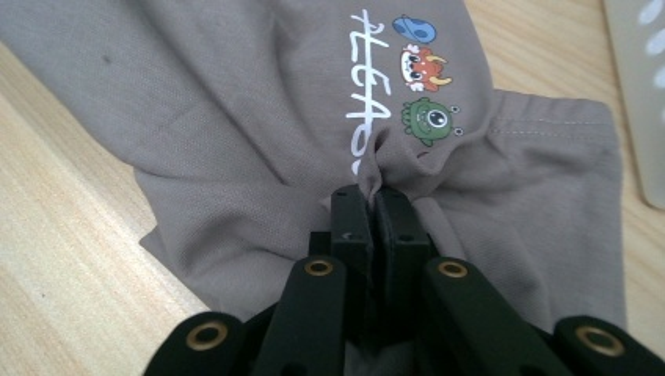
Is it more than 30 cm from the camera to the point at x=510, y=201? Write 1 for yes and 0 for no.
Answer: 0
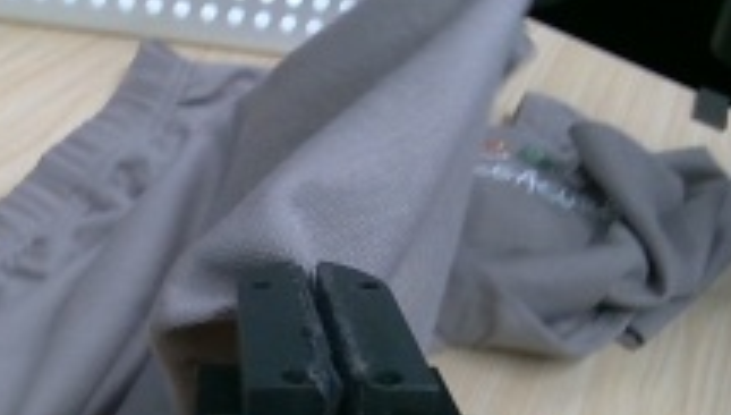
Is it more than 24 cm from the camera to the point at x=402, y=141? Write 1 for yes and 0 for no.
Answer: 0
